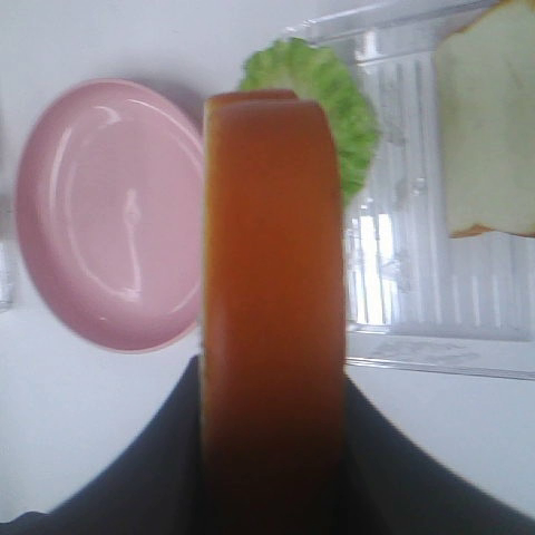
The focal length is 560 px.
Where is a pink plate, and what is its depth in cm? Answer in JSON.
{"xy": [109, 186], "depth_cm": 44.8}
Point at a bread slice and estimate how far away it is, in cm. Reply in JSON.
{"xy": [521, 75], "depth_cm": 24.2}
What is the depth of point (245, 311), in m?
0.075
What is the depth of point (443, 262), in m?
0.342
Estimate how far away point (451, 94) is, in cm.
30.7
